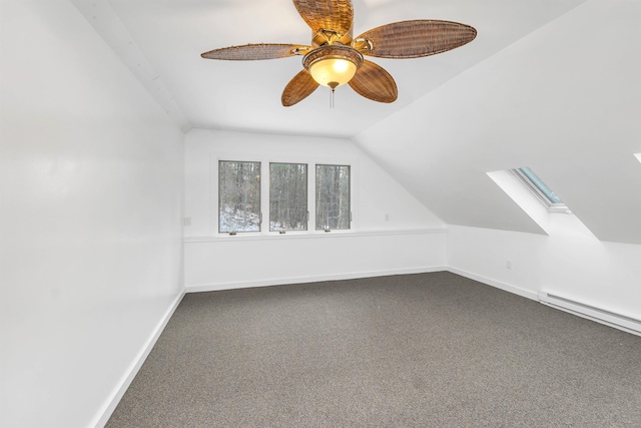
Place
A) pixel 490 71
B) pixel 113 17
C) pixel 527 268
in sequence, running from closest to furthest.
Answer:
1. pixel 113 17
2. pixel 490 71
3. pixel 527 268

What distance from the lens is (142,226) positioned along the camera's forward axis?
7.37ft

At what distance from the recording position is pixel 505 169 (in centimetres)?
319

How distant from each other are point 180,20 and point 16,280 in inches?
58.4

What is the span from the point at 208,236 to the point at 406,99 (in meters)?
2.94

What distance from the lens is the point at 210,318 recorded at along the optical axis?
10.2ft

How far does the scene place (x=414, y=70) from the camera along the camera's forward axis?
2.24m

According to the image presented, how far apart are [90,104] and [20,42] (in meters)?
0.48

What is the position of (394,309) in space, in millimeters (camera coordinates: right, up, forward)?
(823, -1063, 3348)

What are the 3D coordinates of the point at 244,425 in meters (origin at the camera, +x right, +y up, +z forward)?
(-0.41, -1.15, 1.63)

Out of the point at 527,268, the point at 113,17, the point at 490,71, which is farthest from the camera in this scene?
the point at 527,268

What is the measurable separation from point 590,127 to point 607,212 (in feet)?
3.49

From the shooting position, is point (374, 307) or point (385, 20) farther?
point (374, 307)

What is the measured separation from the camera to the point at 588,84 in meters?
1.80

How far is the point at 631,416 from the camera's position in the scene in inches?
65.5

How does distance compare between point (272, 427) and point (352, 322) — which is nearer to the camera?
point (272, 427)

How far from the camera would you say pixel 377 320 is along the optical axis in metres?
3.04

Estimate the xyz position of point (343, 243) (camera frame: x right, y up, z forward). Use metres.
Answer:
(0.34, -0.44, 4.56)

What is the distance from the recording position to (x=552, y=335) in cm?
268

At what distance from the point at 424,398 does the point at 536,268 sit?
275 cm

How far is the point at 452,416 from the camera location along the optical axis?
1.68 m

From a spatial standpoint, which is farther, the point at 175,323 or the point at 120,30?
the point at 175,323

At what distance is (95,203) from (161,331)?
1.67 metres
